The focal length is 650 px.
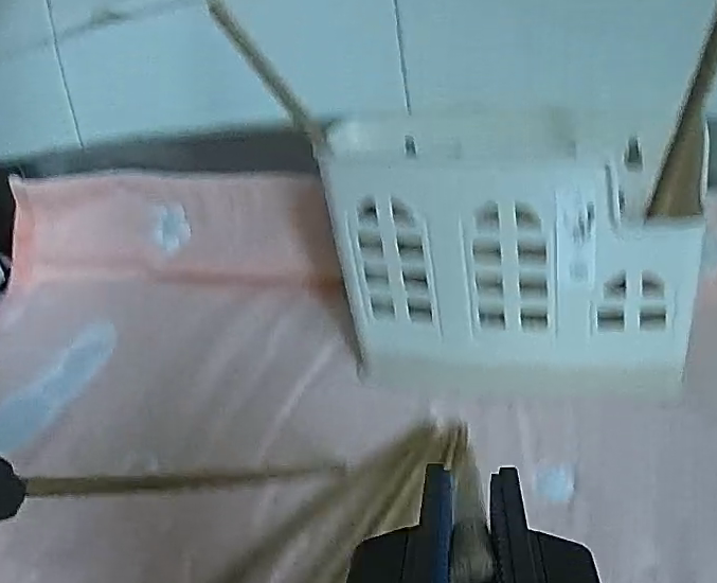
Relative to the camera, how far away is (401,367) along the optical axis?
14.66 inches

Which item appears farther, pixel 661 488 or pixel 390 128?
pixel 390 128

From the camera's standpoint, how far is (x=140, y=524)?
1.036ft

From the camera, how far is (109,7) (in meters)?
0.492

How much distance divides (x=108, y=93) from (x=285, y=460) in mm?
382

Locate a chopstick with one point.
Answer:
[469, 561]

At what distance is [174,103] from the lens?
521mm

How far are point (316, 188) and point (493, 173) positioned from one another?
19.9cm

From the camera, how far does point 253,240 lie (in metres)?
0.499

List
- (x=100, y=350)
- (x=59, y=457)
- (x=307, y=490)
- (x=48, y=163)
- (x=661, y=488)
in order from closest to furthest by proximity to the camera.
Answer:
(x=661, y=488) → (x=307, y=490) → (x=59, y=457) → (x=100, y=350) → (x=48, y=163)

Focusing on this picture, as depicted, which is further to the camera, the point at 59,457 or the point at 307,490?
the point at 59,457

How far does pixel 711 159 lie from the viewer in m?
0.365

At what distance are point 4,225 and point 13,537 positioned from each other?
41.7 cm

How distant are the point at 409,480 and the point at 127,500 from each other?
15.7 centimetres

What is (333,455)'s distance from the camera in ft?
1.106

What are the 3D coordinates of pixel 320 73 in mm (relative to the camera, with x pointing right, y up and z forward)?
(-31, 160, 464)

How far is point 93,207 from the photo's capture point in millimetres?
545

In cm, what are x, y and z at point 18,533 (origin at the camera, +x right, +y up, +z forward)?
(-20.0, -13.3, 32.0)
